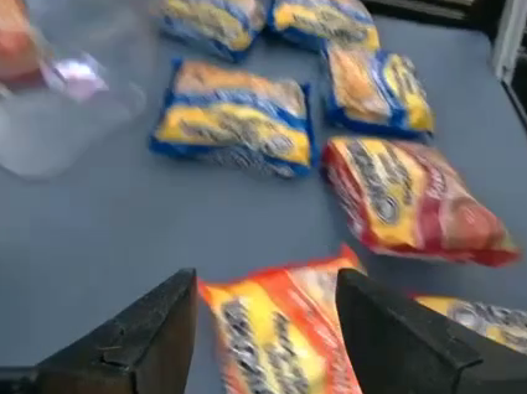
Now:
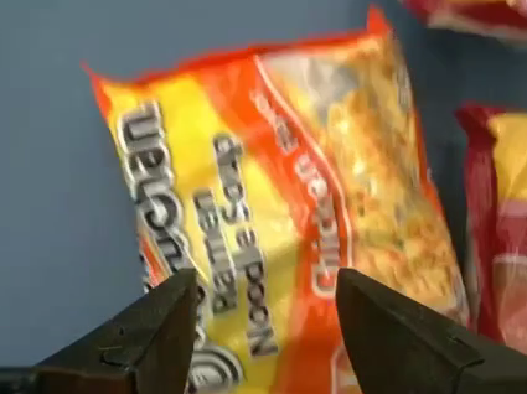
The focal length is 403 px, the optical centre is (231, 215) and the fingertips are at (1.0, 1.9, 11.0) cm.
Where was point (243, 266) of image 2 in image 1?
[298, 387]
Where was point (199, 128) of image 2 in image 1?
[263, 309]
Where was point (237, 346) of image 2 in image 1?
out of view
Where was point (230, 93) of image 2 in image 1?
[277, 290]
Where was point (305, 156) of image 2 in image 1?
[321, 324]
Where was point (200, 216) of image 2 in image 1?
[269, 358]
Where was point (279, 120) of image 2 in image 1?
[305, 304]
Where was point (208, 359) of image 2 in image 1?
out of view
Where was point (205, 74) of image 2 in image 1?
[262, 280]
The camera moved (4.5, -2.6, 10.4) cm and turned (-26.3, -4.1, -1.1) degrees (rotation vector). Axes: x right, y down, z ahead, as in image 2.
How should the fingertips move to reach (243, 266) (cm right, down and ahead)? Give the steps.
In image 1: (298, 387)
Lens distortion: small
With the camera's turn undone = (298, 387) rotated by (26.3, 4.1, 1.1) degrees = (320, 195)
Disparity in x = 320 − 243 = 77 px
Pixels from centre = 320 − 231 = 89 px
Depth = (focal length × move right − pixels from centre × move ahead) ÷ disparity = (403 × 4.5 − 89 × 10.4) ÷ 77 = (1813.5 − 925.6) ÷ 77 = 887.9 ÷ 77 = 11.5 cm
Right of the camera = (x − centre x) × depth ÷ focal length = (243 − 231) × 11.5 ÷ 403 = 0.3 cm
Down from the camera = (y − centre y) × depth ÷ focal length = (266 − 215) × 11.5 ÷ 403 = 1.5 cm
Offset = (right, down, depth) − fingertips = (0.3, 1.5, 11.5) − (1.0, 1.9, 11.0) = (-0.7, -0.4, 0.5) cm
Between the fingers? maybe
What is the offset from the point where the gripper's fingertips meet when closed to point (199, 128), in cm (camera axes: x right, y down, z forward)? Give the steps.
In image 1: (263, 309)
Lens distortion: small
With the camera's turn undone = (263, 309) rotated by (26.3, 4.1, 1.1) degrees = (293, 122)
Disparity in x = 293 − 199 = 94 px
Pixels from centre = 293 − 231 = 62 px
Depth = (focal length × move right − pixels from centre × move ahead) ÷ disparity = (403 × 4.5 − 62 × 10.4) ÷ 94 = (1813.5 − 644.8) ÷ 94 = 1168.7 ÷ 94 = 12.4 cm
Right of the camera = (x − centre x) × depth ÷ focal length = (199 − 231) × 12.4 ÷ 403 = -1.0 cm
Down from the camera = (y − centre y) × depth ÷ focal length = (128 − 215) × 12.4 ÷ 403 = -2.7 cm
Offset = (right, down, depth) − fingertips = (-1.0, -2.7, 12.4) − (1.0, 1.9, 11.0) = (-2.0, -4.6, 1.4) cm
Between the fingers? no
